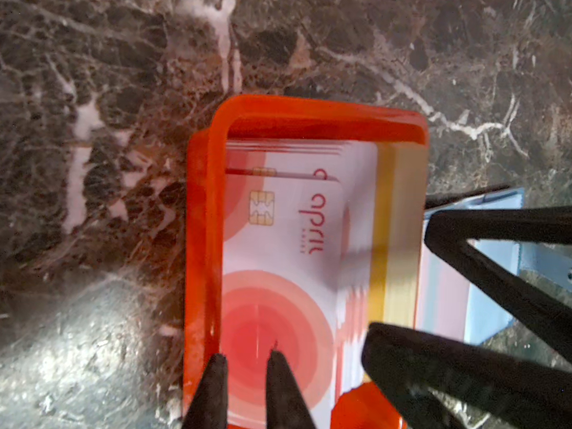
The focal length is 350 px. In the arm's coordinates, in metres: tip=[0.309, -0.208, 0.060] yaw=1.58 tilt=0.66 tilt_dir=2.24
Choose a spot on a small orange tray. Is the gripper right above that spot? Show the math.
Small orange tray: at (366, 424)
Spot straight below the gripper: (173, 304)
Error right in the image ≈ 0.071 m
Error up in the image ≈ -0.053 m
Image right, in the arm's axes = (cos(yaw), sin(yaw)) = (cos(1.58), sin(1.58)) = (-0.009, 1.000)
Image up, in the arm's axes = (-sin(yaw), cos(yaw)) = (-1.000, -0.009)
Move = error right · image right + error up · image up = 0.071 · (-0.009, 1.000) + (-0.053) · (-1.000, -0.009) = (0.052, 0.071) m
New position = tip + move = (0.309, -0.208) + (0.052, 0.071) = (0.361, -0.137) m
Length of the move = √(0.052² + 0.071²) = 0.088 m
Lined up (within 0.02 m)? 0.088 ≥ 0.02, so no
